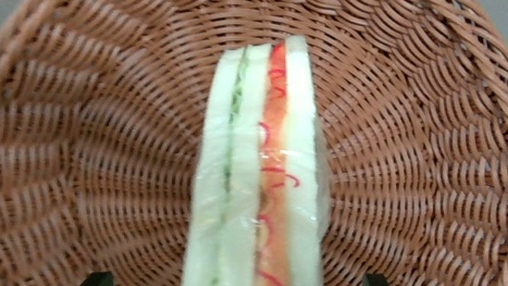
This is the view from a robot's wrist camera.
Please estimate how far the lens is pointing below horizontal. approx. 82°
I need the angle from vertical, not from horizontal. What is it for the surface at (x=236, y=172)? approx. 54°
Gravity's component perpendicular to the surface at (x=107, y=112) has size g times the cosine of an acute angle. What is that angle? approx. 4°
